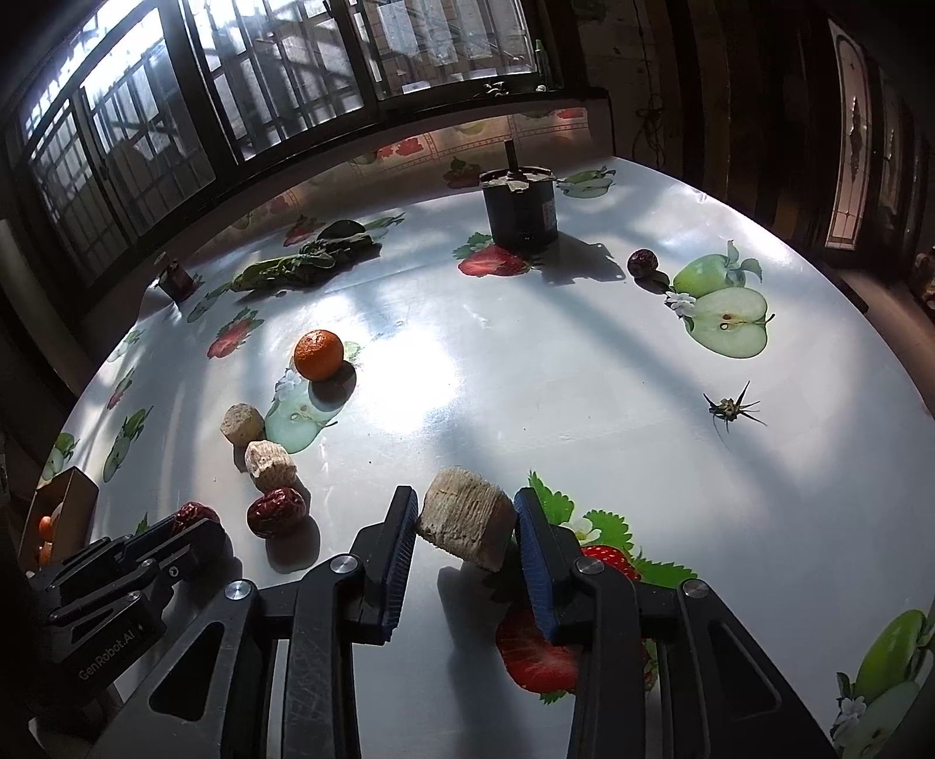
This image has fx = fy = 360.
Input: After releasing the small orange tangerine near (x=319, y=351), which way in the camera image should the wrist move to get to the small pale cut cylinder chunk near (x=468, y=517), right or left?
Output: right
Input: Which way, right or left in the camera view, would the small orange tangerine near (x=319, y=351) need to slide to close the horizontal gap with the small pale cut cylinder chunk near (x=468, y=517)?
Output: right
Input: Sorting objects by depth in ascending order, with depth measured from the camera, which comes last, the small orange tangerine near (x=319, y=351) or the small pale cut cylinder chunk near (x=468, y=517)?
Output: the small orange tangerine
